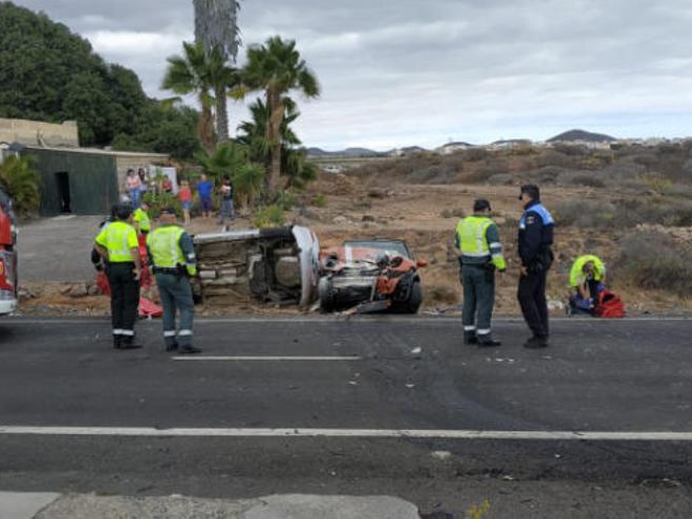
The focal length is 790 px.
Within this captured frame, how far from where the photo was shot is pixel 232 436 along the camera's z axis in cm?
583

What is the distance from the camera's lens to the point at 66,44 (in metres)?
43.9

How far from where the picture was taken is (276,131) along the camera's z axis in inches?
1005

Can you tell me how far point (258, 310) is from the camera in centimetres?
1322

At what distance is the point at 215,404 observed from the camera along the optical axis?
6.77m

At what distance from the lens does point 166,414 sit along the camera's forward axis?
643cm

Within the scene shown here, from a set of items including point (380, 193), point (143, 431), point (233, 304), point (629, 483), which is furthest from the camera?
point (380, 193)

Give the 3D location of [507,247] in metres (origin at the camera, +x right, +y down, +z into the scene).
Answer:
(4.29, -0.31, 21.05)

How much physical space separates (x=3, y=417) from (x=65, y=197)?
22.9 metres

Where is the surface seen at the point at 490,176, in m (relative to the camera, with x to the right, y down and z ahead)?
(10.03, -5.77, 55.31)

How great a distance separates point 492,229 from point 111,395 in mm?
4530

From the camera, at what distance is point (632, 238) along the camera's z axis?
20.1 metres

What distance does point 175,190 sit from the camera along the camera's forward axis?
2807cm

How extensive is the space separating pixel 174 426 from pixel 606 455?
3164mm

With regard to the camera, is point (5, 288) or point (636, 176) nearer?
point (5, 288)

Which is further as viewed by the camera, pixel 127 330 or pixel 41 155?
pixel 41 155

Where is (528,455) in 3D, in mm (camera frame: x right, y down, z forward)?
(1235, 1324, 5367)

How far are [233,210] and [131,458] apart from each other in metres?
18.5

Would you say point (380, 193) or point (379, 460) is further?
point (380, 193)

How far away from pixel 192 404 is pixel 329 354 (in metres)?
2.48

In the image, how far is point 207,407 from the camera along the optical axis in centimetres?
666

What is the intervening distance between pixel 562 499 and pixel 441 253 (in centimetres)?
1674

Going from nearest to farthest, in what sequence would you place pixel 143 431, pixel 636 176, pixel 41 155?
pixel 143 431
pixel 41 155
pixel 636 176
